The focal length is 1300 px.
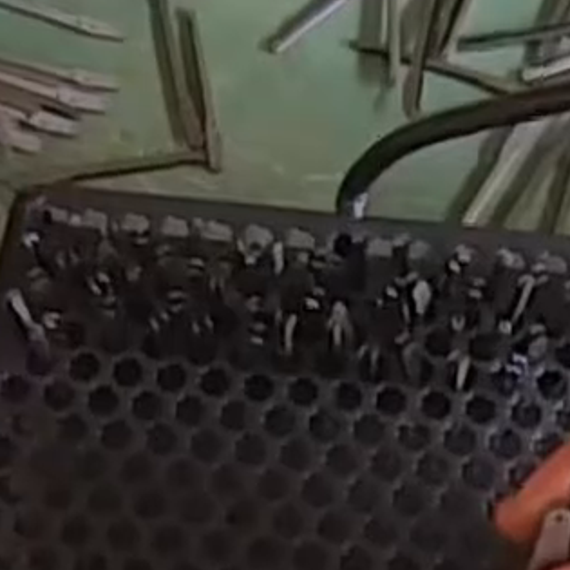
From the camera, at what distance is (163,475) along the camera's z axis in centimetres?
33.6

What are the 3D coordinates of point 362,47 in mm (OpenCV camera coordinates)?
(28, -85, 465)

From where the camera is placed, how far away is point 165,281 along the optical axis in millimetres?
345

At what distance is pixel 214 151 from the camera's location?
45.0 cm

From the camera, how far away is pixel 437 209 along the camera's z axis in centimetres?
44.0

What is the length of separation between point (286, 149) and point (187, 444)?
0.474 ft

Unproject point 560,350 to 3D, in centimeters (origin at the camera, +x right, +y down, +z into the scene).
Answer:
(7.4, 1.7, 34.8)

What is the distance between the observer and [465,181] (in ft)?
1.45

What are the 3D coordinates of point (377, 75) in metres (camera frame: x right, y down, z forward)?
(0.033, -0.075, 0.460)

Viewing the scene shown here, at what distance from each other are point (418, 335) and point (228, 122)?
13.9 centimetres

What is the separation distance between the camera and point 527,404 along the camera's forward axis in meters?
0.34

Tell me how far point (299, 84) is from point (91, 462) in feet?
0.59

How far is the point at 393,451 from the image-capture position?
0.34 meters

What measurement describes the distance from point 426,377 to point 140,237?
0.281 feet

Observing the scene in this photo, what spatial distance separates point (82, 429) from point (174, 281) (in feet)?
0.15

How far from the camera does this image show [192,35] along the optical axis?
0.47 meters

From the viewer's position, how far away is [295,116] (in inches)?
17.95
